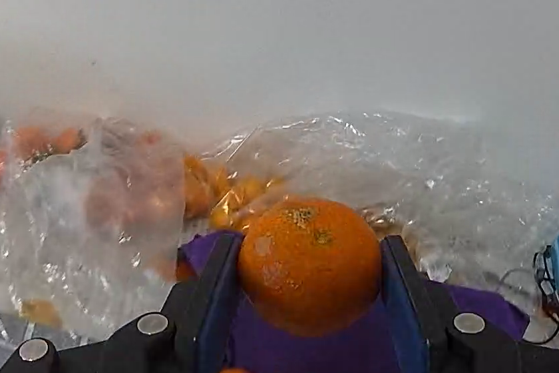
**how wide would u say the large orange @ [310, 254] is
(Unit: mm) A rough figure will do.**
39mm

